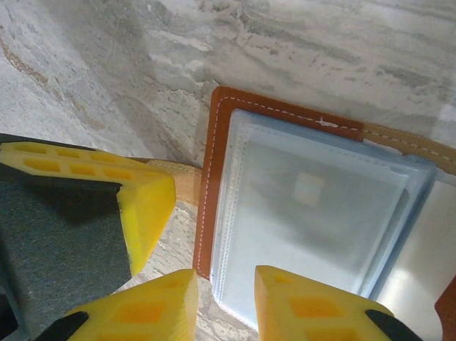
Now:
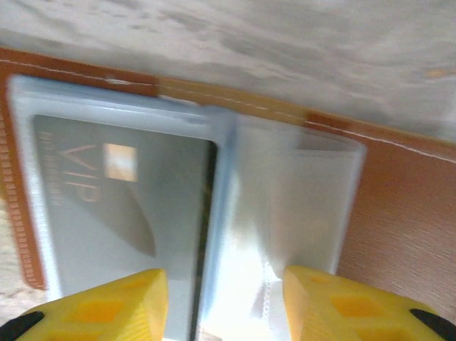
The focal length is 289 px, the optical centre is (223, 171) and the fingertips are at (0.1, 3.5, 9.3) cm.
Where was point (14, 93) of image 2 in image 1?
[235, 123]
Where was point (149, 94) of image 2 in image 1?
[353, 138]
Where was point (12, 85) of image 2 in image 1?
[234, 117]
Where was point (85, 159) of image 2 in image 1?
[279, 181]
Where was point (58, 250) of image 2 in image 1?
[232, 248]
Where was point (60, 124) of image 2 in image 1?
[266, 151]
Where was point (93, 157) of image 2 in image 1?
[286, 180]
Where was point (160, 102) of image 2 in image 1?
[363, 146]
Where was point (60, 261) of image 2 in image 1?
[231, 257]
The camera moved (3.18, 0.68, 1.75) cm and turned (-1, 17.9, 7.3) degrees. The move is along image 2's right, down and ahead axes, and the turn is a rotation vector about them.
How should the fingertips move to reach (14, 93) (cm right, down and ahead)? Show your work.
Match in image 1: (235, 123)
Lens distortion: small
Corrected for the turn = (235, 123) rotated by (1, -17.9, -7.3) degrees = (136, 120)
Shift in x = 136 − 14 = 122 px
Pixels from centre = 136 − 223 = -87 px
Depth = (focal length × move right − pixels from centre × move ahead) ÷ shift = (289 × 3.18 − (-87) × 1.75) ÷ 122 = (919.02 − (-152.25)) ÷ 122 = 1071.27 ÷ 122 = 8.8 cm
Right of the camera = (x − centre x) × depth ÷ focal length = (14 − 223) × 8.8 ÷ 289 = -6.4 cm
Down from the camera = (y − centre y) × depth ÷ focal length = (93 − 171) × 8.8 ÷ 289 = -2.4 cm
Offset = (right, down, depth) − fingertips = (-6.4, -2.4, 8.8) − (0.1, 3.5, 9.3) = (-6.5, -5.9, -0.5) cm
Between the fingers? no
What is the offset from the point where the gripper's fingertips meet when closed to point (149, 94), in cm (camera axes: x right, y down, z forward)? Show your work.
Match in image 1: (353, 138)
Lens distortion: small
Corrected for the turn = (353, 138) rotated by (1, -17.9, -7.3) degrees = (250, 126)
Shift in x = 250 − 149 = 101 px
Pixels from centre = 250 − 223 = 27 px
Depth = (focal length × move right − pixels from centre × move ahead) ÷ shift = (289 × 3.18 − 27 × 1.75) ÷ 101 = (919.02 − 47.25) ÷ 101 = 871.77 ÷ 101 = 8.6 cm
Right of the camera = (x − centre x) × depth ÷ focal length = (149 − 223) × 8.6 ÷ 289 = -2.2 cm
Down from the camera = (y − centre y) × depth ÷ focal length = (94 − 171) × 8.6 ÷ 289 = -2.3 cm
Offset = (right, down, depth) − fingertips = (-2.2, -2.3, 8.6) − (0.1, 3.5, 9.3) = (-2.3, -5.8, -0.7) cm
Between the fingers? no
